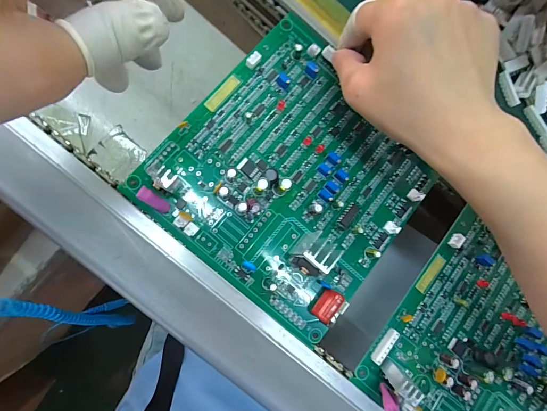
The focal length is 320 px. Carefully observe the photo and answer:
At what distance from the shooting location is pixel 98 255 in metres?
0.202

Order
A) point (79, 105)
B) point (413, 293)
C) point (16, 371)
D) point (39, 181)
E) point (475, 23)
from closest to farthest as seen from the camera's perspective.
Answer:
1. point (475, 23)
2. point (39, 181)
3. point (413, 293)
4. point (79, 105)
5. point (16, 371)

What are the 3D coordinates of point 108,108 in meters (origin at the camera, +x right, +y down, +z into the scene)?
(-0.166, -0.097, 0.320)

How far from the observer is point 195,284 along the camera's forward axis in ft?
0.684

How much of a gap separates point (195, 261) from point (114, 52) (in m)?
0.137

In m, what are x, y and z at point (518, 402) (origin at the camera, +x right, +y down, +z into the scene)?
(0.194, 0.156, 0.254)

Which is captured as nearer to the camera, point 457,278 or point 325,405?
point 325,405

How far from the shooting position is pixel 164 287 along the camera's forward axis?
0.203 metres

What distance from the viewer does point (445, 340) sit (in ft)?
0.813

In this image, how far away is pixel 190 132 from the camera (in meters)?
0.231

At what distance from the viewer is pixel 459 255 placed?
10.11 inches

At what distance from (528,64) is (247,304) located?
0.309 m

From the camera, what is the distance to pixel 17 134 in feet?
0.662

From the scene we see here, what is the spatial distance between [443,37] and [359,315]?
26.0 cm

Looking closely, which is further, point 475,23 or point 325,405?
point 325,405

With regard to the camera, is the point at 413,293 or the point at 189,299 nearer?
the point at 189,299

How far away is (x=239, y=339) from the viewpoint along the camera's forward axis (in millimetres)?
212

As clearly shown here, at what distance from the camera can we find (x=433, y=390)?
24.2 centimetres

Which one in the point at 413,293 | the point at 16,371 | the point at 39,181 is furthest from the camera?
the point at 16,371

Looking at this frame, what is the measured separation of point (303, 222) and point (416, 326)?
0.119m

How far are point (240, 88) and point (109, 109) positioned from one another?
0.528 ft

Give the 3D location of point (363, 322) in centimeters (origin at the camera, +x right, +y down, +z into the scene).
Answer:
(9.2, 12.0, 32.8)

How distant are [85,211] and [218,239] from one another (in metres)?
0.086
